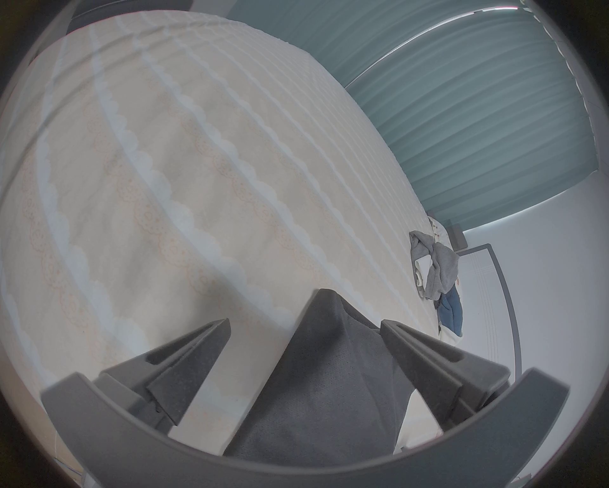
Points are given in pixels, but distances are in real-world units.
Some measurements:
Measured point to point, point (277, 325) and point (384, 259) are 24 cm apart.
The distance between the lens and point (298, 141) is 22 cm.
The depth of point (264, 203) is 15 cm.
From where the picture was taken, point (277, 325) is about 12 cm away.
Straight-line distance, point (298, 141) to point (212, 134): 13 cm.
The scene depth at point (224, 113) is 15 cm.
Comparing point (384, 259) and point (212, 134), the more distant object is point (384, 259).
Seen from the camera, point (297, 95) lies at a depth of 28 cm.
